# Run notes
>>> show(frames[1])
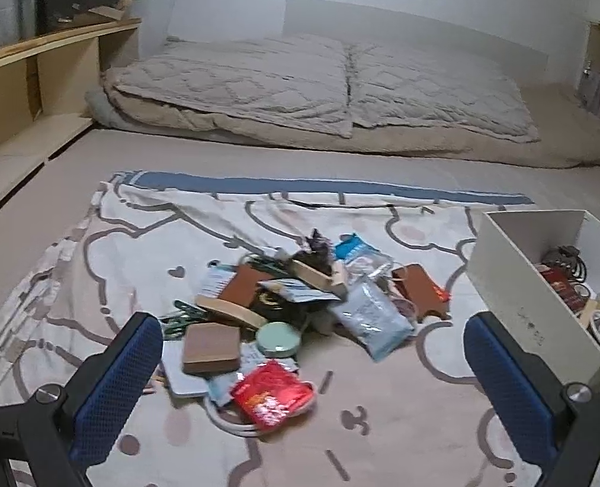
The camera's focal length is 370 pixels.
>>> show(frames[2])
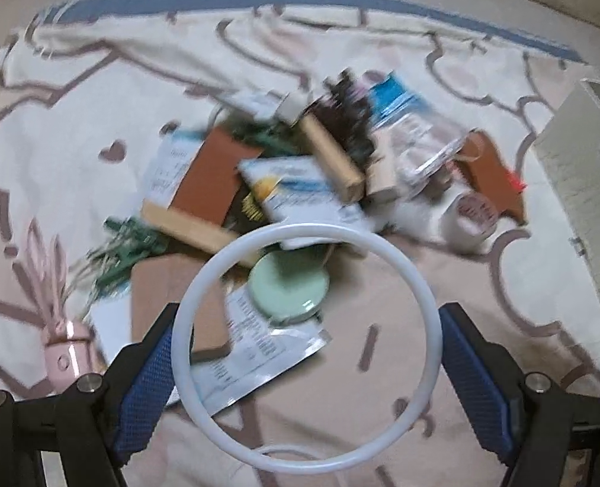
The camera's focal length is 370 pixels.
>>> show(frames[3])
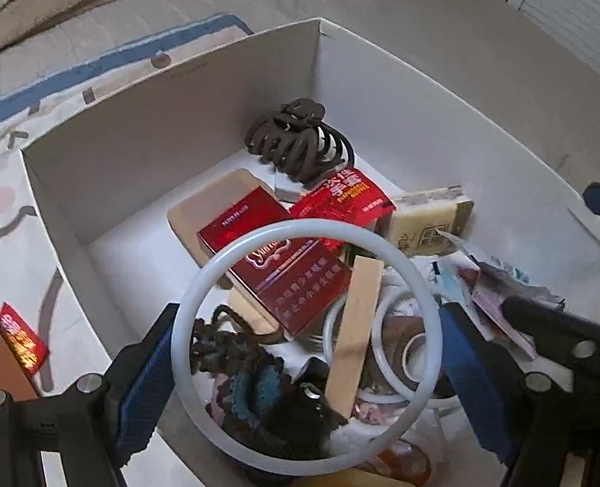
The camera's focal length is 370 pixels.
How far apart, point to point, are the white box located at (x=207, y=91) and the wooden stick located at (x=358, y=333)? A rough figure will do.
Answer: About 21 cm apart.
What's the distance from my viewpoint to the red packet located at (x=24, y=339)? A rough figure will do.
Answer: About 22 cm.
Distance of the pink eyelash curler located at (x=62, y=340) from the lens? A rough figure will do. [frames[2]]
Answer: 23 cm.
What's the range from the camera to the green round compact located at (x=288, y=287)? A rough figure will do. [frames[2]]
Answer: Estimated at 25 cm.
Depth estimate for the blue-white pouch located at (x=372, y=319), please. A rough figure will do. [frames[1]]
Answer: The blue-white pouch located at (x=372, y=319) sits about 44 cm away.
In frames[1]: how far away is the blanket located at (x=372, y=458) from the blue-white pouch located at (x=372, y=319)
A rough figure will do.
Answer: I get 17 cm.
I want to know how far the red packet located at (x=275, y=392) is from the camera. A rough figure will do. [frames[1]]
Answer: 35 cm or so.
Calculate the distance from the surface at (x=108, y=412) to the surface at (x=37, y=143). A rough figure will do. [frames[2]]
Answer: Roughly 33 cm.
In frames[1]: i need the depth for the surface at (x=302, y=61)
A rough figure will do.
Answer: 100 cm from the camera.
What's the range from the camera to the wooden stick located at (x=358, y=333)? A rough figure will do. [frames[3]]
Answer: Around 21 cm.
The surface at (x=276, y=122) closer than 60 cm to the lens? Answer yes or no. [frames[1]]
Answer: No.
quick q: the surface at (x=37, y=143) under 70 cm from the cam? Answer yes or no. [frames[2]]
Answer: Yes.
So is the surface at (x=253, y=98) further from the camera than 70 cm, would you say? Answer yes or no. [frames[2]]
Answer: No.
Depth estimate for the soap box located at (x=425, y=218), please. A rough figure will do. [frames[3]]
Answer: I'd estimate 27 cm.
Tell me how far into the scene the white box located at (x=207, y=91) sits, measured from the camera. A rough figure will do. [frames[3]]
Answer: Close to 27 cm.
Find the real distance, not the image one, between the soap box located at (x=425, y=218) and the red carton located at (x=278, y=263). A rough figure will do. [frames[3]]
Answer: ~12 cm
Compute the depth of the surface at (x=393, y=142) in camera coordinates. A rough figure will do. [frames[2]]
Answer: Roughly 31 cm.
